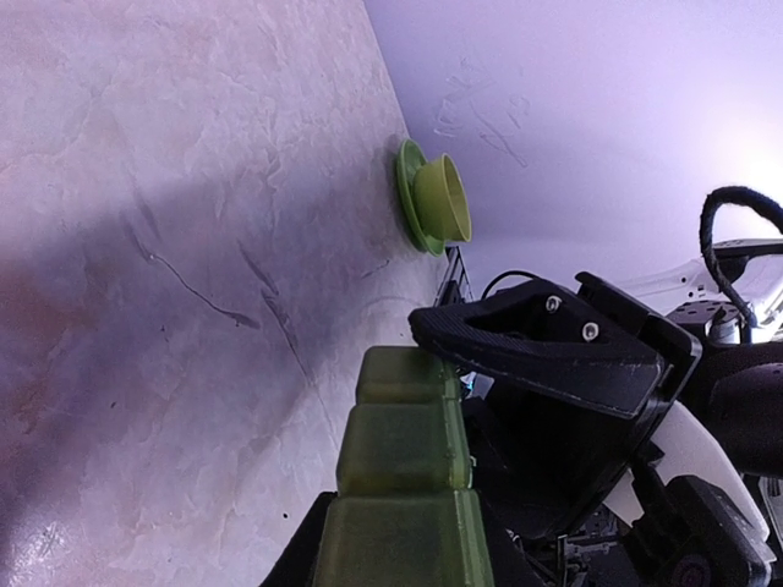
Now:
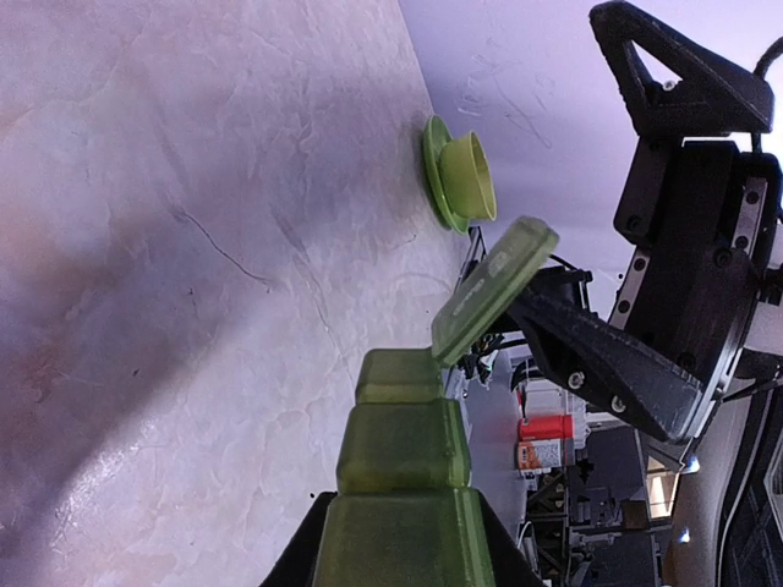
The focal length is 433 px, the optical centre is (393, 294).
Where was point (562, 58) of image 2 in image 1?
[535, 77]
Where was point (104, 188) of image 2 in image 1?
[79, 236]
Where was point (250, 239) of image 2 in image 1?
[219, 275]
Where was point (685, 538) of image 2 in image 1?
hidden
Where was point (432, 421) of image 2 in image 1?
on the gripper
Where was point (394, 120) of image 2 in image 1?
[366, 147]
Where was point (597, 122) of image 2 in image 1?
[572, 140]
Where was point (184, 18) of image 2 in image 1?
[152, 65]
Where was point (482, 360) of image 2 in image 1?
[462, 379]
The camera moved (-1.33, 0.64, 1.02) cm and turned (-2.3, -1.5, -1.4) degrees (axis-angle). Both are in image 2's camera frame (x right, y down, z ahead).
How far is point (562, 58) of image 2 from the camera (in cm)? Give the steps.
Match in image 1: (535, 77)
Lens distortion: too large to triangulate
Depth by eye ~ 54.9 cm
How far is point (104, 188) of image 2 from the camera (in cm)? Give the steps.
Match in image 1: (79, 236)
Lens distortion: too large to triangulate
Depth by eye ~ 11.8 cm
